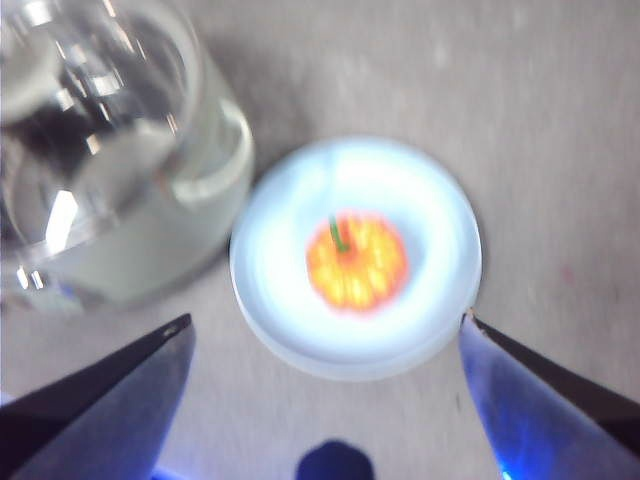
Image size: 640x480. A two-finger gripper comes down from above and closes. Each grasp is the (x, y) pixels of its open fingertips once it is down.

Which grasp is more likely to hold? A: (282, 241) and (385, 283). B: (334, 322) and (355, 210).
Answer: B

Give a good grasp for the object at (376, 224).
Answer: [[300, 281], [415, 249]]

